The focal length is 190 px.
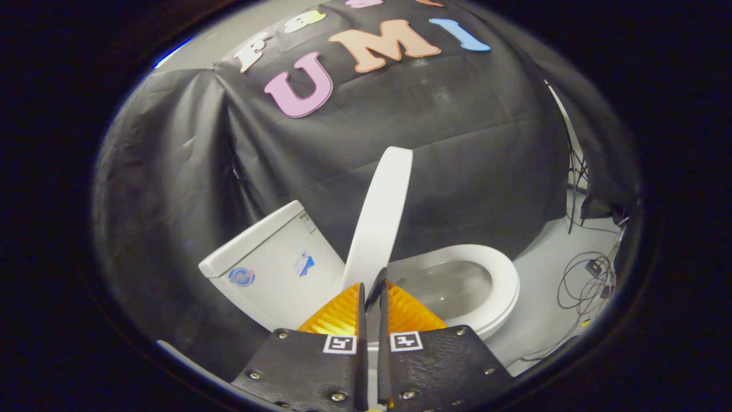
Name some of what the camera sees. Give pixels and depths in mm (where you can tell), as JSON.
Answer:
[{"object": "smooth white plastic toilet lid", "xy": [380, 212]}, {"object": "white ceramic cistern", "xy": [269, 269], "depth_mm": 325}, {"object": "white oval seat ring", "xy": [503, 275]}, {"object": "creased black cloth wall", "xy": [457, 143], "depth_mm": 551}, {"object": "pale grey floor", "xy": [549, 252]}]

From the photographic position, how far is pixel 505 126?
1.531 ft

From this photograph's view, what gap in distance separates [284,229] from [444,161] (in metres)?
0.550

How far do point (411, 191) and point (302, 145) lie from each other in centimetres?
48.9

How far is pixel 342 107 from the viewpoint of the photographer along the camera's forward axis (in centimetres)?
59.9

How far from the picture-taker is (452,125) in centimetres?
53.0

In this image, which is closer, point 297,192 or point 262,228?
point 262,228

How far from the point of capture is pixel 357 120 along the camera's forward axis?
61.0cm

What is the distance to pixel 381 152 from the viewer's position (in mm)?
637

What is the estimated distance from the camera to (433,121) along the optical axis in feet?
1.787

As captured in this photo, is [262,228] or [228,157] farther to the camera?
[228,157]

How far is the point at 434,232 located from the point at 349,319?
26.34 inches

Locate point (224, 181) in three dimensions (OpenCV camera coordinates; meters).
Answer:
(-0.606, -0.150, 0.591)

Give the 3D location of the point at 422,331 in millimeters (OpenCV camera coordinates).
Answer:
(24, 64, 70)

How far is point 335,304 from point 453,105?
701 millimetres

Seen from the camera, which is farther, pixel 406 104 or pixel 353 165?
pixel 353 165

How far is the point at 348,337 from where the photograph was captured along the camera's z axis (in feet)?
0.222

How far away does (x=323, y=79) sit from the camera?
21.69 inches
